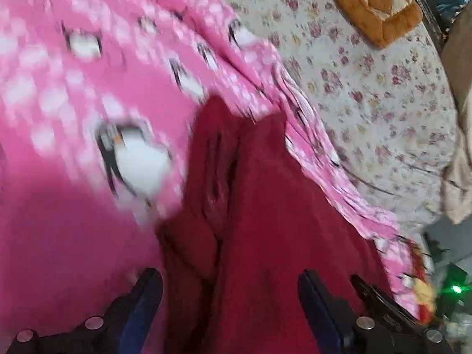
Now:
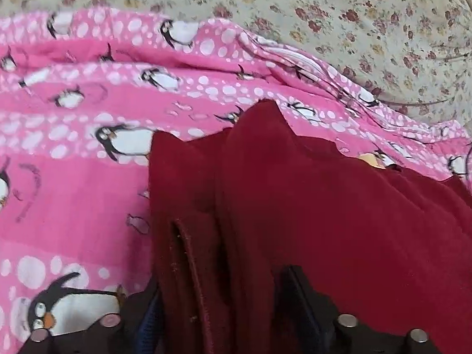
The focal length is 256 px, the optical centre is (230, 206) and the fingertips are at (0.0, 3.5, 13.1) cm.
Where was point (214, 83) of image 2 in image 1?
[238, 84]
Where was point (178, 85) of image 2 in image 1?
[217, 69]
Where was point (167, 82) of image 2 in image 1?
[211, 63]
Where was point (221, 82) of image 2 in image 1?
[242, 86]
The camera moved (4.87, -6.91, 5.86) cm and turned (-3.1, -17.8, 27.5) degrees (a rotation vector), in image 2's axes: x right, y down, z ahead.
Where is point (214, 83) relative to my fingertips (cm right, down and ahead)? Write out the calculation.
In image 1: (238, 84)
Lens distortion: too large to triangulate
Depth by eye ≈ 30.6 cm
Right of the camera ≈ -2.1 cm
Down from the camera ≈ -16.0 cm
From the fingertips = (right, down, depth) − fingertips = (-2.1, -16.0, 30.6) − (0.0, 3.5, 13.1) = (-2.1, -19.5, 17.5) cm
Between the fingers? no
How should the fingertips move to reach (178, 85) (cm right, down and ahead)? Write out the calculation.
In image 1: (217, 69)
Lens distortion: too large to triangulate
Depth by eye ≈ 28.2 cm
Right of the camera ≈ -6.3 cm
Down from the camera ≈ -14.8 cm
From the fingertips = (right, down, depth) − fingertips = (-6.3, -14.8, 28.2) − (0.0, 3.5, 13.1) = (-6.3, -18.3, 15.1) cm
Between the fingers? no
